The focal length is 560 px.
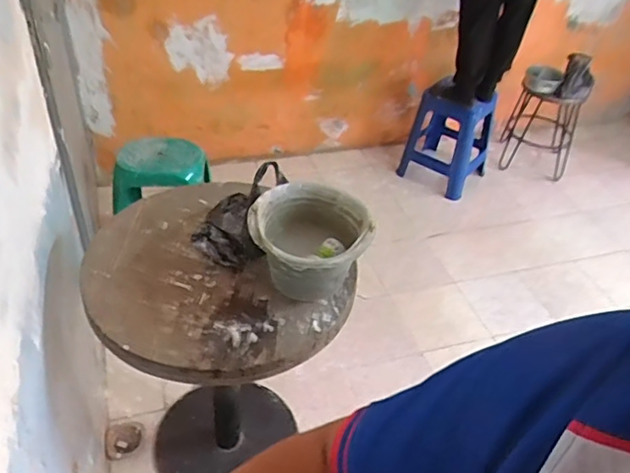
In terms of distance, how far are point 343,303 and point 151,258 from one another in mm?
437

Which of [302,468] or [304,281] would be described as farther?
[304,281]

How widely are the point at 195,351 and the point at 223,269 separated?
22.8 centimetres

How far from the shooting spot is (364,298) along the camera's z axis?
7.589 ft

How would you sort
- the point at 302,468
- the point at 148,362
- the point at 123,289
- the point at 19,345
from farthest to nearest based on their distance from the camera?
the point at 123,289 → the point at 148,362 → the point at 19,345 → the point at 302,468

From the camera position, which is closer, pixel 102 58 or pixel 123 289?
pixel 123 289

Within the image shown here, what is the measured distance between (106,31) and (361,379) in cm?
187.1

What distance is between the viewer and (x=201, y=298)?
1155mm

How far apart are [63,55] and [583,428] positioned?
2601 mm

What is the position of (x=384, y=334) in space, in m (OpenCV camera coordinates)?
(0.264, 0.374, 2.124)

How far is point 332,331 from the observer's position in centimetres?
113.2

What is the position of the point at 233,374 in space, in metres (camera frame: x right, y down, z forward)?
(-0.154, 0.259, 1.046)

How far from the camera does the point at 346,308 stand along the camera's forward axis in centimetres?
116.3

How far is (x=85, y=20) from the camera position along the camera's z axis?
243.3cm

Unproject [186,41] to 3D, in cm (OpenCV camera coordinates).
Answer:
(-63.2, -95.7, 273.9)

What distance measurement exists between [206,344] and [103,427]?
94.4 centimetres

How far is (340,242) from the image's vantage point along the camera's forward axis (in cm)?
117.8

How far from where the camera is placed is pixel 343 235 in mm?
1213

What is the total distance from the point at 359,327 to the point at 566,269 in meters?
1.11

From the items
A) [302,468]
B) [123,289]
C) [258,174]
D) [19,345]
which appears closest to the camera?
[302,468]

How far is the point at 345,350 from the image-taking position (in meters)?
2.06

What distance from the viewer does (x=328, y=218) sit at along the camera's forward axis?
120.6 centimetres

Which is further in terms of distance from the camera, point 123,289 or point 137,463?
point 137,463
